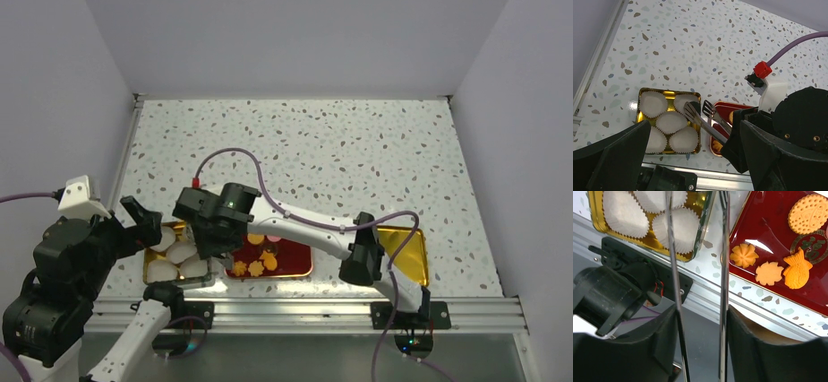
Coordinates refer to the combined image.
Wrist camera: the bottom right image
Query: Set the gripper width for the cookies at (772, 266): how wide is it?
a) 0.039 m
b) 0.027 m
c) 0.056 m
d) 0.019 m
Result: a) 0.039 m
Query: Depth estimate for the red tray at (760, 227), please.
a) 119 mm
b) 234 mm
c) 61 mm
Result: b) 234 mm
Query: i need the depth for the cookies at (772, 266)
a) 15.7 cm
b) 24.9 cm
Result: b) 24.9 cm
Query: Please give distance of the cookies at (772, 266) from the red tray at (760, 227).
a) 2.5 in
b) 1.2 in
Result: a) 2.5 in
